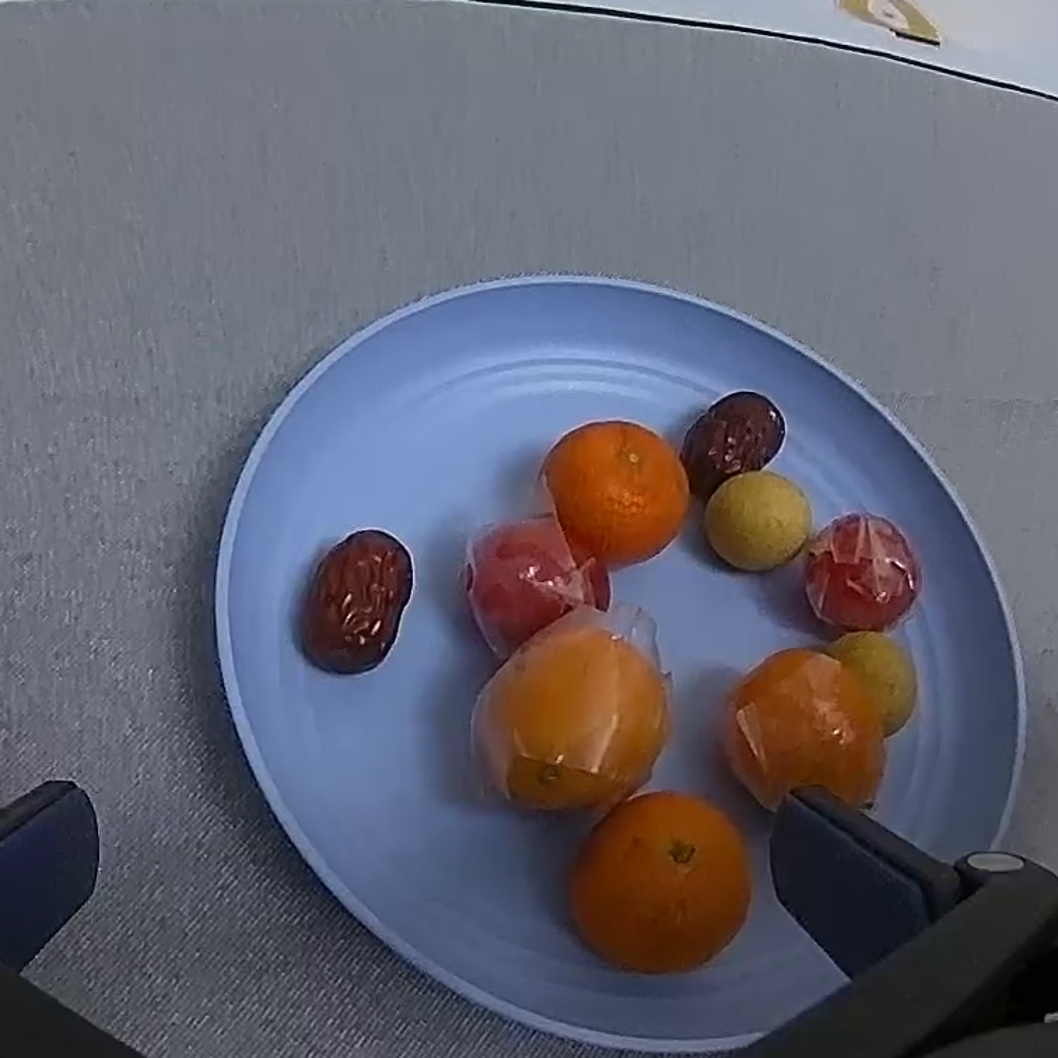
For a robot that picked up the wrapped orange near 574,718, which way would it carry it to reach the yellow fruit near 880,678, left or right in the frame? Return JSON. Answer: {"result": "right"}
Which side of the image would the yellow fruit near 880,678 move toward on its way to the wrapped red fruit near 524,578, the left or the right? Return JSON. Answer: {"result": "left"}
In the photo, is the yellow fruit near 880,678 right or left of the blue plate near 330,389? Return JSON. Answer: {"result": "right"}
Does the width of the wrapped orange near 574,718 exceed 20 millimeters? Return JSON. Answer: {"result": true}
